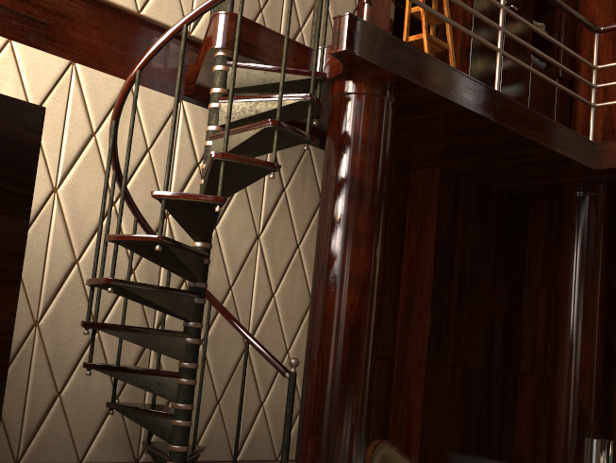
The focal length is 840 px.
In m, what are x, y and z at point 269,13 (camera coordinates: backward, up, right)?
(-4.60, 1.19, -0.21)

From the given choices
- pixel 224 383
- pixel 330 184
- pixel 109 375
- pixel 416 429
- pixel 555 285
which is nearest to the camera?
pixel 109 375

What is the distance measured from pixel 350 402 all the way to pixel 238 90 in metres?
1.43

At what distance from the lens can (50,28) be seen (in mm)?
3762

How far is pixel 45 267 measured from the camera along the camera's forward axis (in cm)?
360

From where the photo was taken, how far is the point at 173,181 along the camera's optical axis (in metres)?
4.10

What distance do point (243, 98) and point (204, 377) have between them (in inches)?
57.9

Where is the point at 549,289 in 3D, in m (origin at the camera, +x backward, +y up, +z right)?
(-5.75, -0.40, 1.64)

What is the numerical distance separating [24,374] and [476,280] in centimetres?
305

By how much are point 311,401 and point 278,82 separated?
4.53 feet

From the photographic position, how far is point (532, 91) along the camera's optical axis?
18.7 feet

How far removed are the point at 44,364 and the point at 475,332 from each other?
2.92m

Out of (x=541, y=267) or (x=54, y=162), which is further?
(x=541, y=267)

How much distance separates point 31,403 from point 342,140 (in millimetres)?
1767

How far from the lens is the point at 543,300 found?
5764 mm

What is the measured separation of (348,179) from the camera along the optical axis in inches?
146

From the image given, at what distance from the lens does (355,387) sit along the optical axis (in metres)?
3.58

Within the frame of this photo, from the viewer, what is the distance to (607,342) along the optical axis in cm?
540

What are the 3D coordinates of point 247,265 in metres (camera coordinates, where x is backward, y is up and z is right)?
(-4.42, -0.18, -0.32)

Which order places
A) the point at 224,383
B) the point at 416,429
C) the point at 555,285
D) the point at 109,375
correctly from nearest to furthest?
the point at 109,375 < the point at 224,383 < the point at 416,429 < the point at 555,285

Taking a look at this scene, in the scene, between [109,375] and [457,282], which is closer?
[109,375]

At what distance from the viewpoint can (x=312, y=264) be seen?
15.6 ft

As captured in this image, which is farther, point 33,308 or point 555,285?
point 555,285
